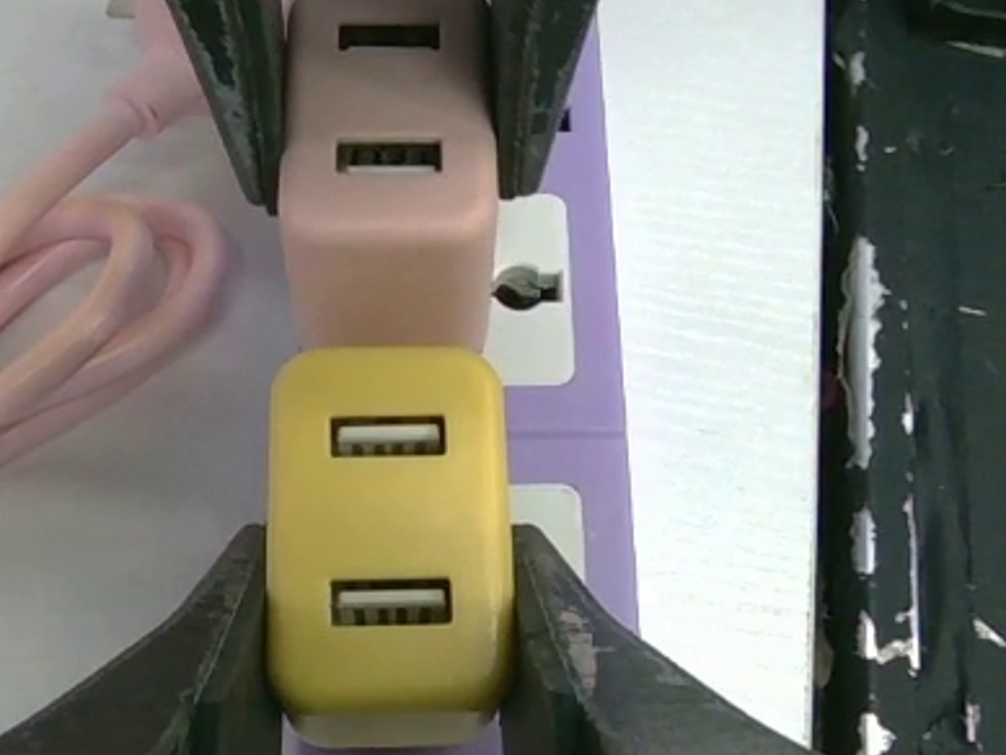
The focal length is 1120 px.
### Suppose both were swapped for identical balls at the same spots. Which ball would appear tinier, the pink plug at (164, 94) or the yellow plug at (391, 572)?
the pink plug

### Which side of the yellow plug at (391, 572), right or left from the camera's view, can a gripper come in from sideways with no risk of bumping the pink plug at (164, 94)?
right

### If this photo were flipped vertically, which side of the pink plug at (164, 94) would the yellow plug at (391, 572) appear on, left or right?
right

